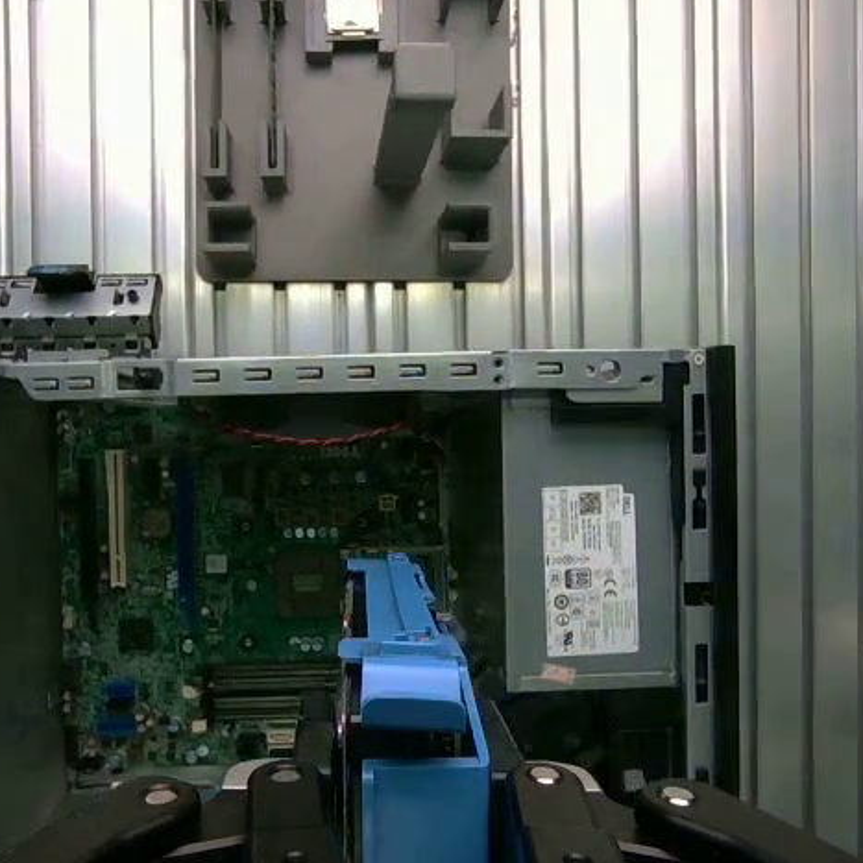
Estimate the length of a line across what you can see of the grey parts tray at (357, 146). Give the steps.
Real size ≈ 19.7 cm
Opposite edges: (196, 136), (510, 136)
Size in the image = 510 − 196 = 314 px
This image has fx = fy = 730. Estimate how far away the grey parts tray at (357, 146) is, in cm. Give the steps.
Depth = focal length × real size ÷ size in the image = 730 × 19.7 ÷ 314 = 45.8 cm
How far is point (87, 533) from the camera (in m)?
0.459
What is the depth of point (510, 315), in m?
0.491
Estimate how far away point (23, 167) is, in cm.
48.0
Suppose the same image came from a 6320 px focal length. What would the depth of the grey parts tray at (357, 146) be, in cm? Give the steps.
Depth = focal length × real size ÷ size in the image = 6320 × 19.7 ÷ 314 = 396.5 cm
